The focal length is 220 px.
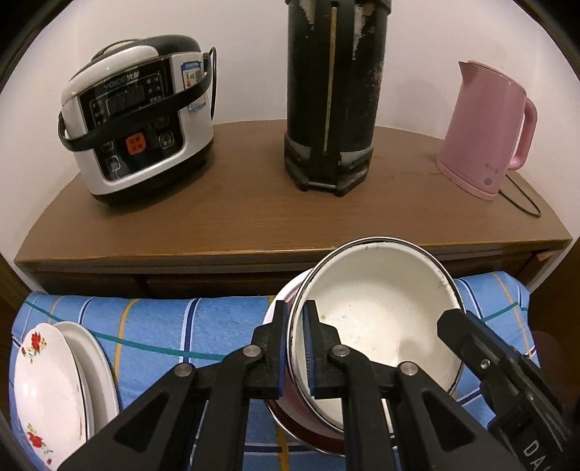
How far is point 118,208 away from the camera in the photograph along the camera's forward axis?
0.23 m

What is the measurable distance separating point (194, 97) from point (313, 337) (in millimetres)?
255

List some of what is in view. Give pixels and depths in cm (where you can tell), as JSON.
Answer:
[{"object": "brown wooden cabinet", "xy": [254, 217], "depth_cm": 21.6}, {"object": "tall black thermos", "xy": [332, 94], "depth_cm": 15.5}, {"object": "pink kettle", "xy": [486, 130]}, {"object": "blue checked cloth", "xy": [163, 333], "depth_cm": 17.3}]

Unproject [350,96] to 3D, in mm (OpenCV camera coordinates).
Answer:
(54, -140, 165)

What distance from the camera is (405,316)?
0.13 m

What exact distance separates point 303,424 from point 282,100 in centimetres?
54.0

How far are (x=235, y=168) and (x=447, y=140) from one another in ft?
1.20

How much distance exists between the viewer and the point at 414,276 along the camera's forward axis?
122mm

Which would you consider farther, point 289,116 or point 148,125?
point 289,116

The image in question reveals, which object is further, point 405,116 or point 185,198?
point 405,116

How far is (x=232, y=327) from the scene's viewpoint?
18.5 centimetres

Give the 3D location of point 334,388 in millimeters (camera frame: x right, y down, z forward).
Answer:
(14, 46, 62)

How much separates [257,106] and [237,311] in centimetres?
44.8

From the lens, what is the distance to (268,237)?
0.649ft

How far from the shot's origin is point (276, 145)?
340 millimetres

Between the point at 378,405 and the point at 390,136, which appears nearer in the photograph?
the point at 378,405

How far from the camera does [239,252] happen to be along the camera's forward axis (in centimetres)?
18.6

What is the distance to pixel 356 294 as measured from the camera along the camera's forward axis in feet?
0.44
